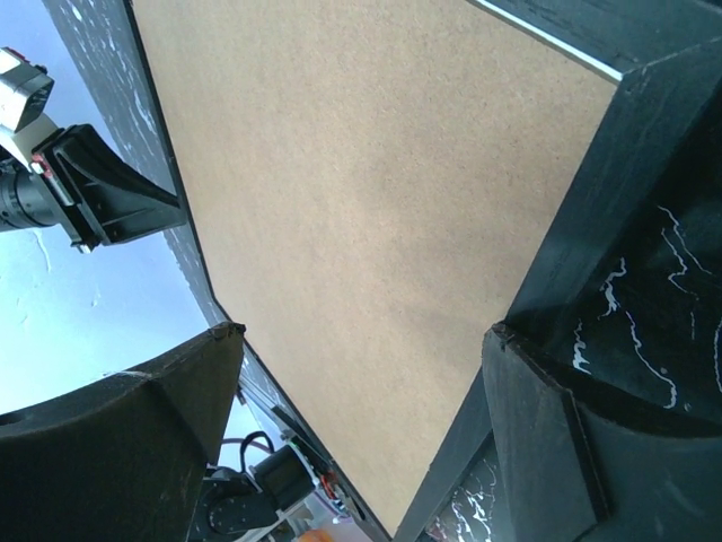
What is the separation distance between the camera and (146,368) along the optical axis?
0.104 meters

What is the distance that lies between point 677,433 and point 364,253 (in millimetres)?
172

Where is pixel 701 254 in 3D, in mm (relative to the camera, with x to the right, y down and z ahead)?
(74, -4, 103)

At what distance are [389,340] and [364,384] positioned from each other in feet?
0.246

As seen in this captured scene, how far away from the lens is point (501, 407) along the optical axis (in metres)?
0.124

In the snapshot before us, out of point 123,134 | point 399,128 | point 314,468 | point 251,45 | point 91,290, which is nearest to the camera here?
point 399,128

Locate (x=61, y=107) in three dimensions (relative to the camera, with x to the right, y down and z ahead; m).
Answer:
(-0.393, -0.214, 0.658)

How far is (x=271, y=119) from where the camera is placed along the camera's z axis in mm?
243

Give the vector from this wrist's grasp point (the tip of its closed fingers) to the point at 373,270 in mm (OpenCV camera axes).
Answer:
(7, -19, 77)

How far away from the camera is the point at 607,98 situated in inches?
3.90

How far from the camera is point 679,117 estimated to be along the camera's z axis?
8.9 centimetres

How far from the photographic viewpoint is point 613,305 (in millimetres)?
128

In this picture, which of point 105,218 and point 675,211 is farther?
point 105,218

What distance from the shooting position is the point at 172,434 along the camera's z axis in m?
0.100

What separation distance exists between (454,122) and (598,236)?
2.05 inches

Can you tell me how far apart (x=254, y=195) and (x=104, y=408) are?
248 mm

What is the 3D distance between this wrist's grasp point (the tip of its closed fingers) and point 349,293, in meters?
0.114

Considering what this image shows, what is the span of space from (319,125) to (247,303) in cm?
31.1

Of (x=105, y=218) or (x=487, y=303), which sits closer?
(x=487, y=303)

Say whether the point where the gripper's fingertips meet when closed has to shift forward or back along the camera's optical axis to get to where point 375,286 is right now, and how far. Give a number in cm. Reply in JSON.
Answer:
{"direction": "forward", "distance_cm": 8.3}

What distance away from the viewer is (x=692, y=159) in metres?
0.096

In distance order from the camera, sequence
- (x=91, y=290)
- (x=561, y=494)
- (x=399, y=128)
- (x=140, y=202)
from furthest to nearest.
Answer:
(x=91, y=290) → (x=140, y=202) → (x=399, y=128) → (x=561, y=494)

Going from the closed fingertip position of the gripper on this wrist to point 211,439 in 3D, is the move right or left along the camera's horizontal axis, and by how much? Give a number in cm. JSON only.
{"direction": "left", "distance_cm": 3.7}

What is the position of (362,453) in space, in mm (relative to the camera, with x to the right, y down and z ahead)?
(2, 147, 392)

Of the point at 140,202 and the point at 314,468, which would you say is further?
the point at 314,468

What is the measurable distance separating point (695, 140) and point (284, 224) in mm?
232

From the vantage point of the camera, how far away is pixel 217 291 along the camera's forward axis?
59.8 cm
